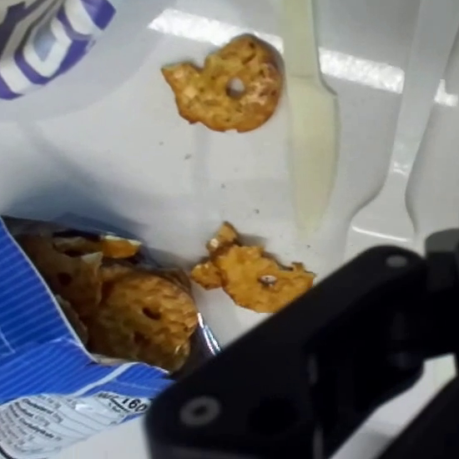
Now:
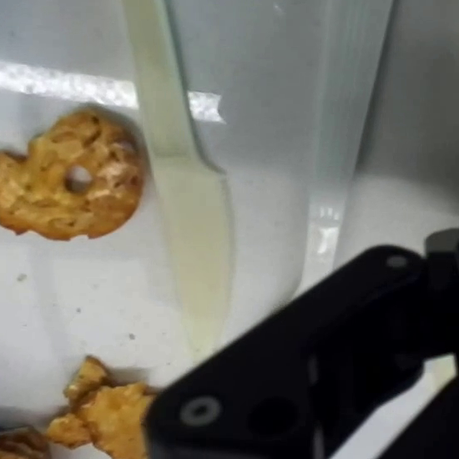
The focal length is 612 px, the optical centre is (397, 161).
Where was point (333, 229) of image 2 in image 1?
[411, 152]
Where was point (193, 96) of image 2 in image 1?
[322, 33]
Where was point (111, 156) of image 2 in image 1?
[260, 73]
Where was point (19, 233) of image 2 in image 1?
[191, 122]
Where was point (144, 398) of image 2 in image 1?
[261, 260]
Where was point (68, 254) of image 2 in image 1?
[222, 142]
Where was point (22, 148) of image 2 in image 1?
[201, 61]
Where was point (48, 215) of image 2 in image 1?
[213, 112]
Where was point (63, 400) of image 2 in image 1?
[205, 251]
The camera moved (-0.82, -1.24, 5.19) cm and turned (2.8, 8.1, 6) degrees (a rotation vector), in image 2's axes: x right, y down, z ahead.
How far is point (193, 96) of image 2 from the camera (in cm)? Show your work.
In image 1: (322, 33)
Lens distortion: small
Without the rotation = (322, 33) rotated by (-2.8, -8.1, -6) degrees = (221, 74)
Shift in x = 221 - 193 = 28 px
Pixels from centre = 221 - 397 = -176 px
Depth = (focal length · move right - pixels from centre · move ahead) / shift = (612 · (-0.82) - (-176) · 5.19) / 28 = (-501.84 - (-913.44)) / 28 = 411.6 / 28 = 14.7 cm
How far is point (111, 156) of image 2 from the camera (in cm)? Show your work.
In image 1: (260, 73)
Lens distortion: small
Without the rotation = (260, 73) rotated by (-2.8, -8.1, -6) degrees = (159, 120)
Shift in x = 159 - 111 = 48 px
Pixels from centre = 159 - 397 = -238 px
Depth = (focal length · move right - pixels from centre · move ahead) / shift = (612 · (-0.82) - (-238) · 5.19) / 48 = (-501.84 - (-1235.22)) / 48 = 733.38 / 48 = 15.3 cm
